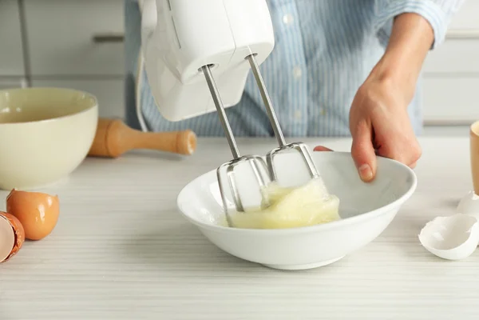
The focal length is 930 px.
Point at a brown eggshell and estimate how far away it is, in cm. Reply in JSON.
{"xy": [34, 212], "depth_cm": 86.6}
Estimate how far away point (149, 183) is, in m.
1.02
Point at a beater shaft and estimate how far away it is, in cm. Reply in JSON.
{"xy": [221, 111], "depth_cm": 79.9}
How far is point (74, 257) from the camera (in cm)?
84.2
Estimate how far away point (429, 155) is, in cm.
108.1
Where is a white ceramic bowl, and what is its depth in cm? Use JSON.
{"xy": [314, 238], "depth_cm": 75.0}
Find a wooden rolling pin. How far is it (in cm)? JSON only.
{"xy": [136, 139], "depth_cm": 110.6}
